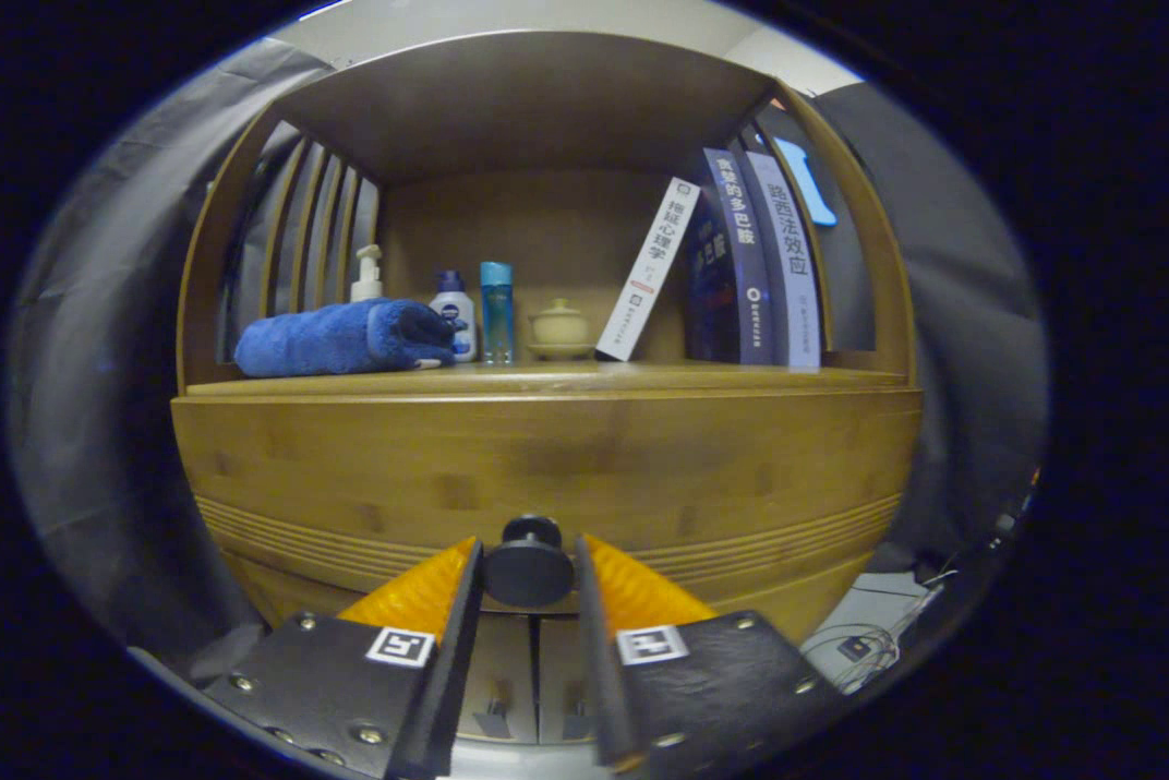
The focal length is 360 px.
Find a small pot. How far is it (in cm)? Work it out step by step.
Pixel: (558, 325)
Edge pixels: (531, 321), (586, 321)
Span in the image = 586 - 531 = 55 px
Physical span ≈ 6.2 cm
Depth = focal length · physical span / span in the image = 360 · 6.2 / 55 = 40.6 cm
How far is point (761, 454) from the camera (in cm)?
15.0
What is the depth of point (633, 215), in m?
0.463
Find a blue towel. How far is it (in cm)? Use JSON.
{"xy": [380, 334], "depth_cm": 21.7}
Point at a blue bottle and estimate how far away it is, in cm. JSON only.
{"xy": [496, 274], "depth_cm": 40.0}
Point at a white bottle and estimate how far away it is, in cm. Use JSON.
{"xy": [453, 303], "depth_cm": 42.4}
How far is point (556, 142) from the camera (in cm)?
37.1
